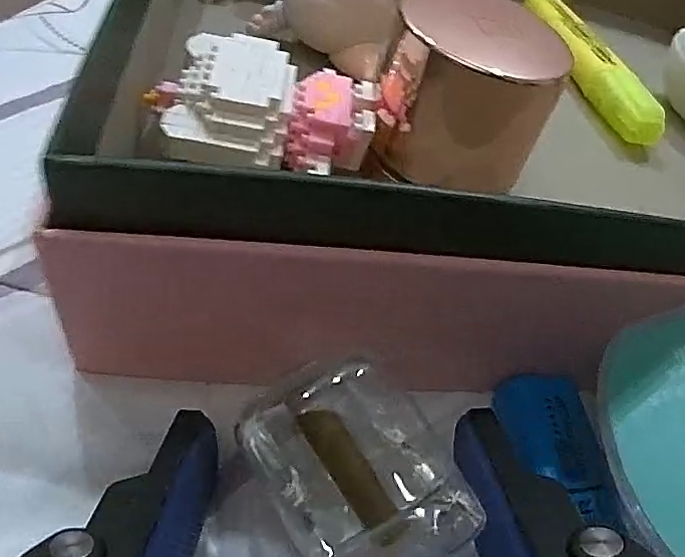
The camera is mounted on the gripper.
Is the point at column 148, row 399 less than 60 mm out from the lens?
no
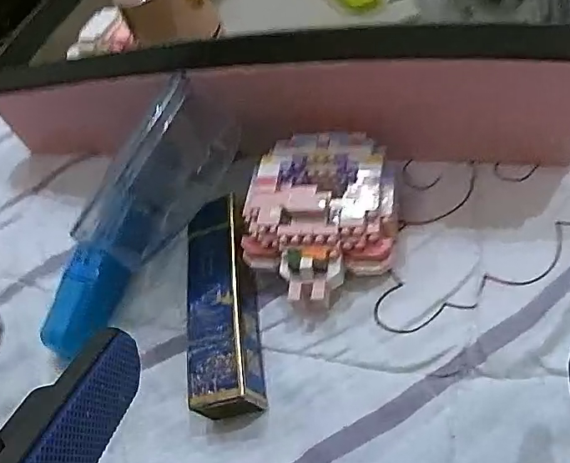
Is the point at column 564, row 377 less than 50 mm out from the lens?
no
